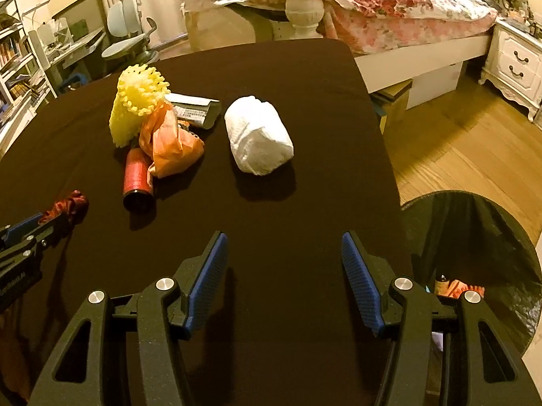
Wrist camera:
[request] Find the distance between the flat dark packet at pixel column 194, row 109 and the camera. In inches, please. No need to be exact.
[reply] 8 in.
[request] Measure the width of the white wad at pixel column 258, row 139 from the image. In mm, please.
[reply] 36 mm.
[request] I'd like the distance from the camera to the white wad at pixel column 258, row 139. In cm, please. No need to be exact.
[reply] 14 cm.
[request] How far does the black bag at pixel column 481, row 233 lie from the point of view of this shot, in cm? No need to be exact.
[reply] 26 cm.
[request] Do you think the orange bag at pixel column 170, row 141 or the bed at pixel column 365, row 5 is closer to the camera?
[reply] The orange bag.
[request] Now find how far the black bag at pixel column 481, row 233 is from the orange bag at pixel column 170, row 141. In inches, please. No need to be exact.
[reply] 15 in.
